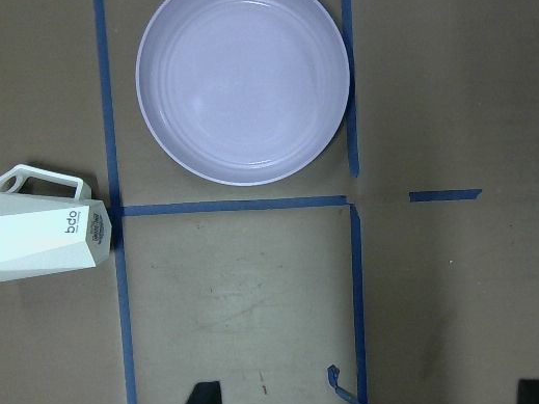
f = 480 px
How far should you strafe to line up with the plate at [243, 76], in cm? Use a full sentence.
The lateral offset of the plate at [243, 76] from the gripper fingertips is 10.2 cm left.
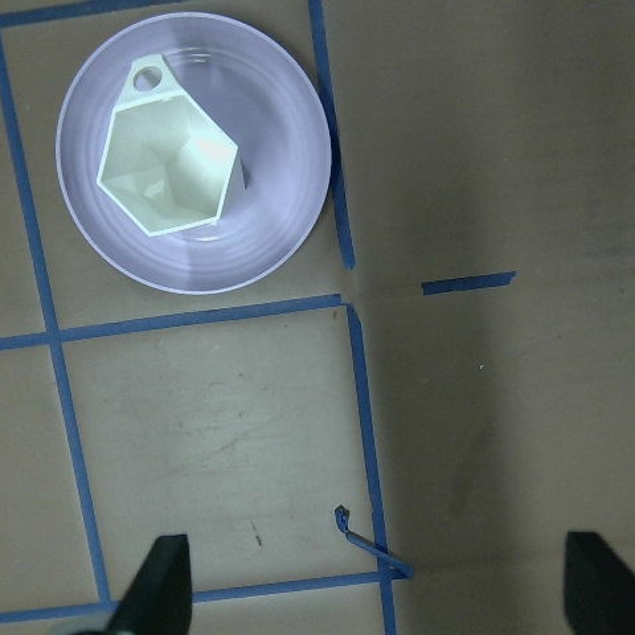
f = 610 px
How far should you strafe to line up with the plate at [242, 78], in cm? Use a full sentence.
The lateral offset of the plate at [242, 78] from the gripper fingertips is 7.9 cm left.
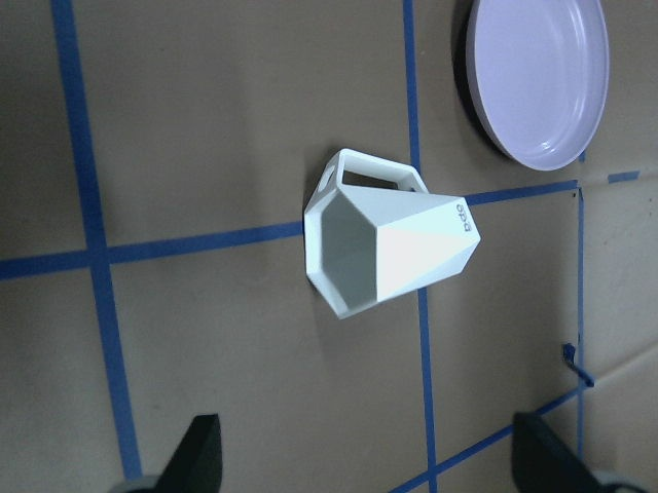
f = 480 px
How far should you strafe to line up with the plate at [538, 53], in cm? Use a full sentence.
The lateral offset of the plate at [538, 53] from the gripper fingertips is 18.2 cm right.
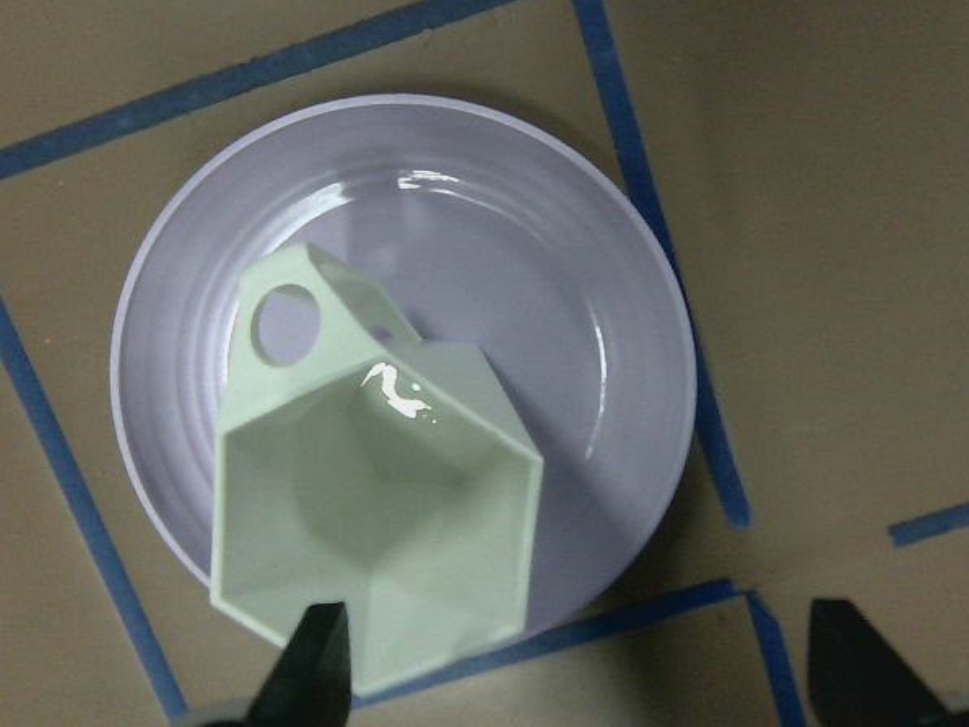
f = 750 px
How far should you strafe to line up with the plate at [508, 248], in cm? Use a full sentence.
The lateral offset of the plate at [508, 248] from the gripper fingertips is 1.8 cm left.
